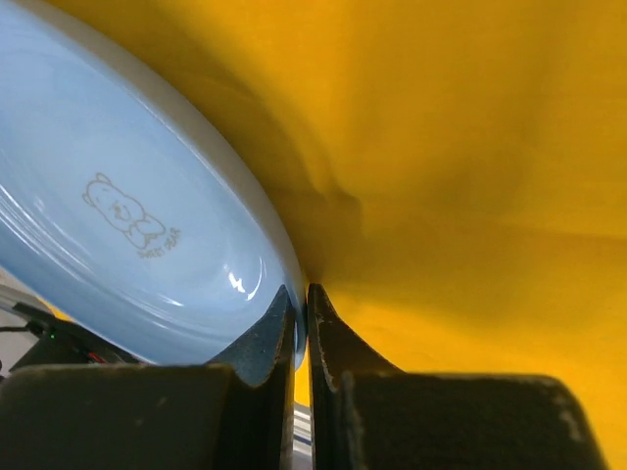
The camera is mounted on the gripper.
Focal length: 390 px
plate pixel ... column 128, row 236
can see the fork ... 0.
